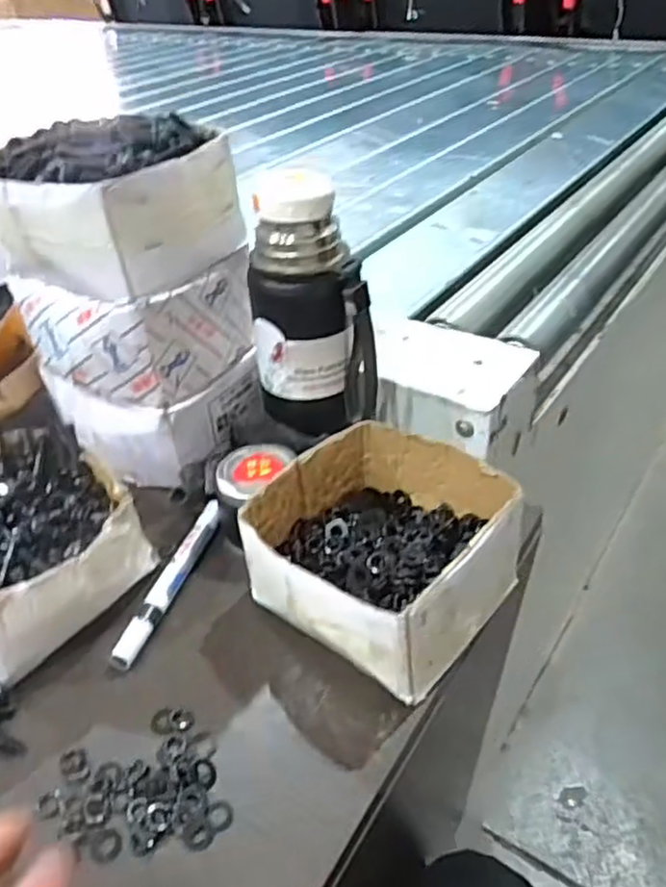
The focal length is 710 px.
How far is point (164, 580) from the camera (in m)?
0.483
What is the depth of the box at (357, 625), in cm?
45.4
